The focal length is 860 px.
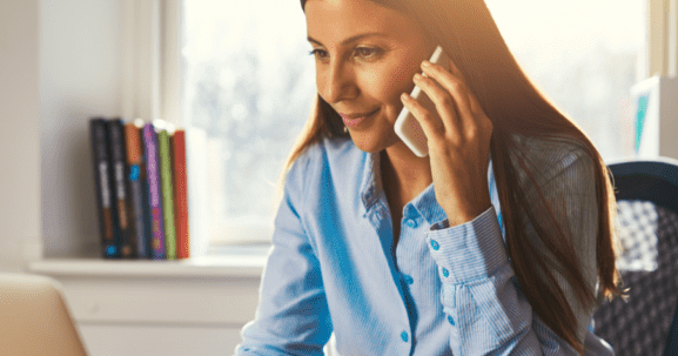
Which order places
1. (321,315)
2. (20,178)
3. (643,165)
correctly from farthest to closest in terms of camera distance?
(20,178) > (643,165) > (321,315)

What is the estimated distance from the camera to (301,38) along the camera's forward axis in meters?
2.34

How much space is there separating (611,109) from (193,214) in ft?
3.69

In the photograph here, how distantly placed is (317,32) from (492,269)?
37 cm

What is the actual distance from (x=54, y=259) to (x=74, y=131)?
1.14 feet

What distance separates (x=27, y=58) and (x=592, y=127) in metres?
1.43

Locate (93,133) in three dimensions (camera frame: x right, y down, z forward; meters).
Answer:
(-0.59, -0.11, 2.07)

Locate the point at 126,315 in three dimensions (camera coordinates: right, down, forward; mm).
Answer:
(-513, 332, 2052)

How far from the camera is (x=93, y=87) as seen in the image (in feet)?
7.36

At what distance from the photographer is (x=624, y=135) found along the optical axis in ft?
7.36

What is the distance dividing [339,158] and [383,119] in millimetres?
164

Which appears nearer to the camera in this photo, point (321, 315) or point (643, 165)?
point (321, 315)

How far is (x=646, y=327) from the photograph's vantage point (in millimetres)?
1349

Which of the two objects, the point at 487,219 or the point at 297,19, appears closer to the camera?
the point at 487,219

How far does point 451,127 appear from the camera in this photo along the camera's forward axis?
1.06m

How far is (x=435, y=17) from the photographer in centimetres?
112

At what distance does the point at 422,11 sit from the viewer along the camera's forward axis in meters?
1.11

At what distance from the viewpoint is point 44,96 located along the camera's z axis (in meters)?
2.05

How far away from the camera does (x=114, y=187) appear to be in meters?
2.07

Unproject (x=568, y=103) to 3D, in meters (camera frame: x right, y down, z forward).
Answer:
(0.60, -0.19, 2.26)

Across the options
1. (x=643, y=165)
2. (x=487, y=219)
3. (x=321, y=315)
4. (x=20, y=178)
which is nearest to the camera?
(x=487, y=219)

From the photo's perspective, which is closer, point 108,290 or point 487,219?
point 487,219

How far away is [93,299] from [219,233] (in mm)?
409
